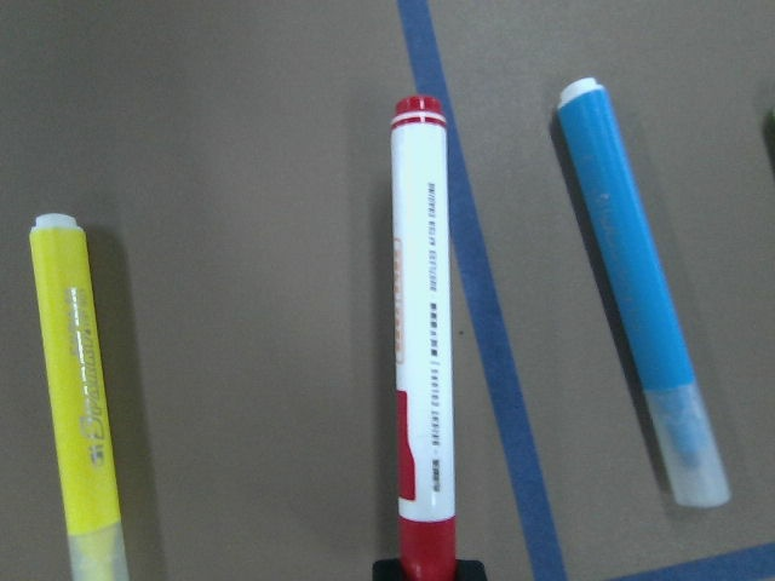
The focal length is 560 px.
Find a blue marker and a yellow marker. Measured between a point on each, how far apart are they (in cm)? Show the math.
Blue marker: at (687, 444), depth ≈ 16.5 cm
Yellow marker: at (57, 241), depth ≈ 17.4 cm
Gap across the image ≈ 19.9 cm
Depth gap = 17.4 - 16.5 = 0.9 cm
Distance = sqrt(gap across the image^2 + depth gap^2) = sqrt(19.9^2 + 0.9^2) = 19.9 cm
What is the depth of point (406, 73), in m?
0.188
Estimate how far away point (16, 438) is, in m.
0.182
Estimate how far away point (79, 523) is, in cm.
16.6
